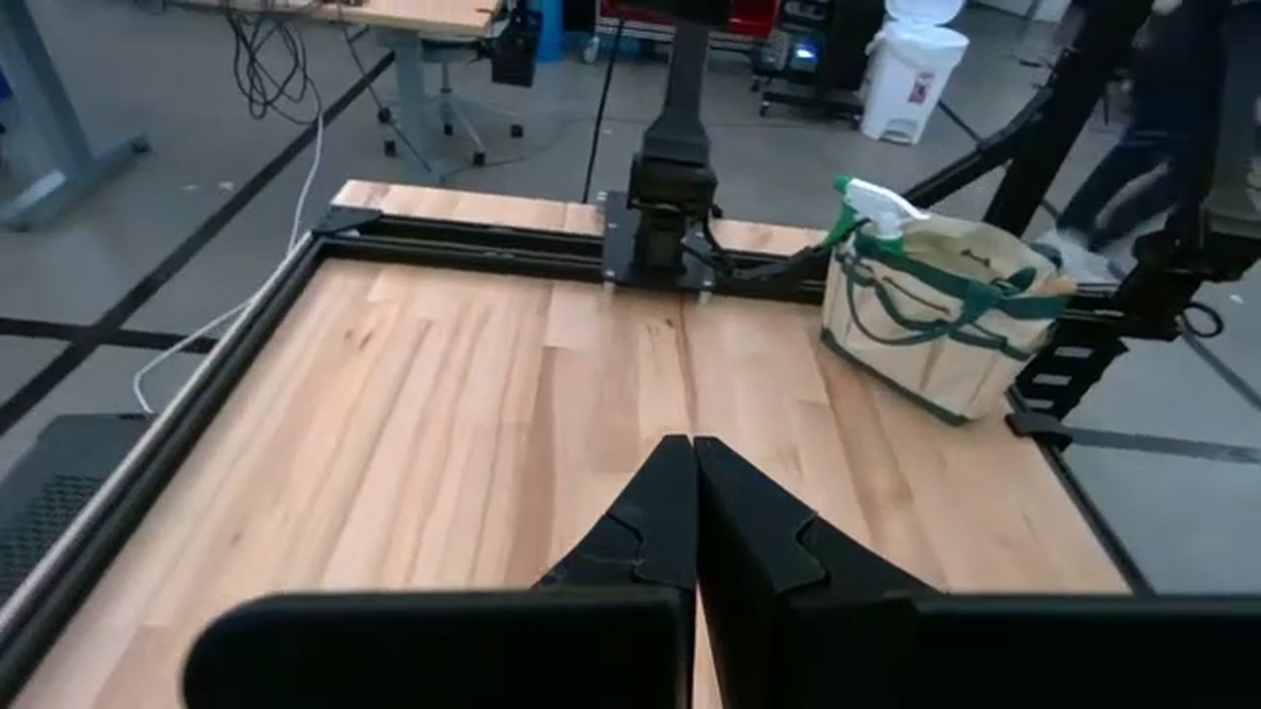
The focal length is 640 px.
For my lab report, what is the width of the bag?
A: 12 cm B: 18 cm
B
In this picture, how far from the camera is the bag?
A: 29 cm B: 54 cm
B
